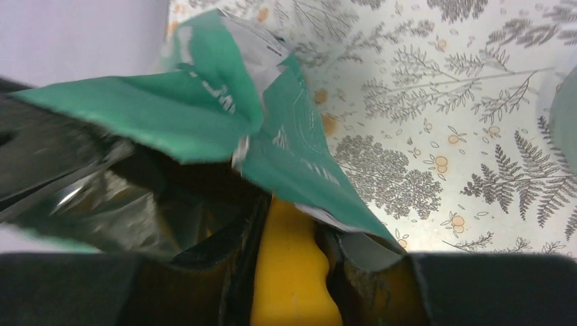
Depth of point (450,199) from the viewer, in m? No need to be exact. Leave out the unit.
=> 0.29
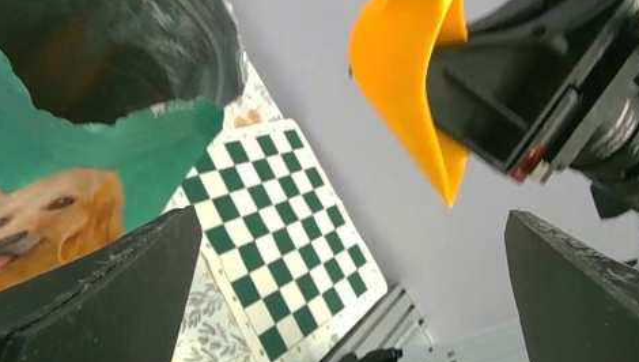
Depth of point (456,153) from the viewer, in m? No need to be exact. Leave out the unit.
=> 0.27
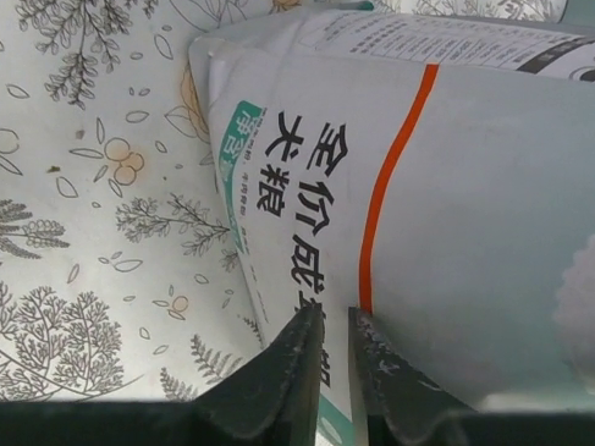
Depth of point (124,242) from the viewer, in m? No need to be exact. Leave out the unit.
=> 0.21
